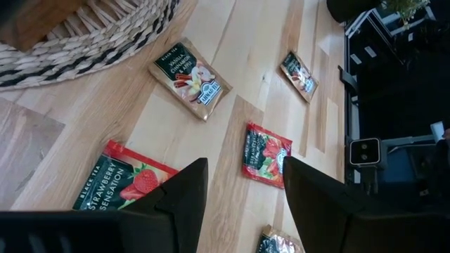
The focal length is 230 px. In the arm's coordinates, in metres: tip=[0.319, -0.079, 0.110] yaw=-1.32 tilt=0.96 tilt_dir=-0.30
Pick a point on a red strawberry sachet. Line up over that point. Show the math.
Red strawberry sachet: pixel (120, 184)
Where the gripper would land: (159, 195)
Error right in the image ≈ -0.032 m
Error up in the image ≈ 0.004 m
Image right, in the arm's axes = (cos(yaw), sin(yaw)) = (cos(-1.32), sin(-1.32)) = (0.248, -0.969)
Image up, in the arm's axes = (-sin(yaw), cos(yaw)) = (0.969, 0.248)
Move = error right × image right + error up × image up = -0.032 × (0.248, -0.969) + 0.004 × (0.969, 0.248) = (-0.004, 0.032) m
Goal = tip + move = (0.319, -0.079) + (-0.004, 0.032) = (0.315, -0.047) m
Length of the move = √((-0.004)² + 0.032²) = 0.032 m
Lined up to begin with (within 0.02 m)? 0.032 ≥ 0.02, so no
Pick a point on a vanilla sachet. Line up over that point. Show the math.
Vanilla sachet: pixel (190, 78)
Where the gripper would land: (159, 195)
Error right in the image ≈ 0.013 m
Error up in the image ≈ 0.116 m
Image right, in the arm's axes = (cos(yaw), sin(yaw)) = (cos(-1.32), sin(-1.32)) = (0.248, -0.969)
Image up, in the arm's axes = (-sin(yaw), cos(yaw)) = (0.969, 0.248)
Move = error right × image right + error up × image up = 0.013 × (0.248, -0.969) + 0.116 × (0.969, 0.248) = (0.116, 0.016) m
Goal = tip + move = (0.319, -0.079) + (0.116, 0.016) = (0.435, -0.063) m
Length of the move = √(0.116² + 0.016²) = 0.117 m
Lined up to begin with (within 0.02 m)? 0.117 ≥ 0.02, so no
